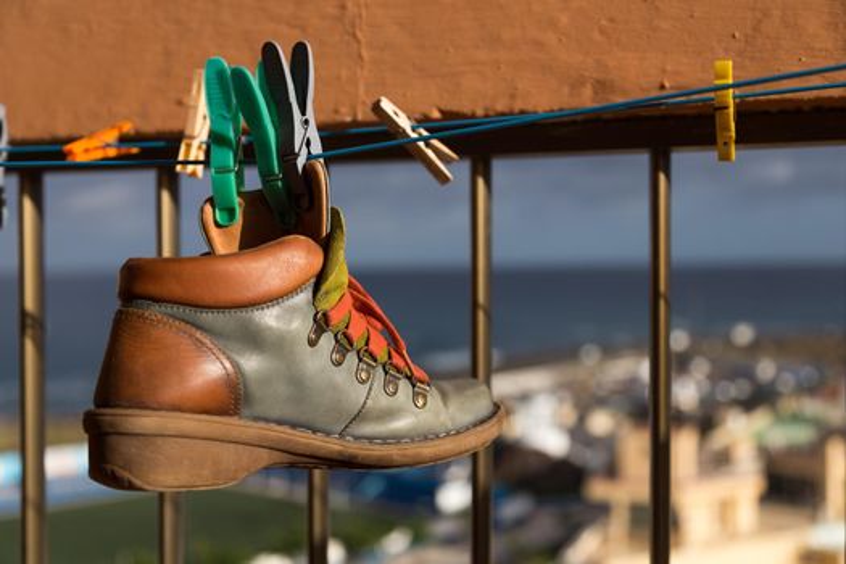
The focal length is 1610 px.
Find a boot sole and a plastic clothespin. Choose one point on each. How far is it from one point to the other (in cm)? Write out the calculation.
Boot sole: pixel (245, 450), depth ~ 104.9 cm
Plastic clothespin: pixel (292, 113), depth ~ 101.8 cm
Difference across the image ~ 21.9 cm
Depth difference = 104.9 - 101.8 = 3.1 cm
Total distance = sqrt(difference across the image**2 + depth difference**2) = sqrt(21.9**2 + 3.1**2) = 22.1 cm
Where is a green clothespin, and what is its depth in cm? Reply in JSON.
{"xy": [223, 142], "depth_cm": 103.6}
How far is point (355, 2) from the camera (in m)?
1.40
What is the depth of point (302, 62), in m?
1.03
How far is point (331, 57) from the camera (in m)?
1.41
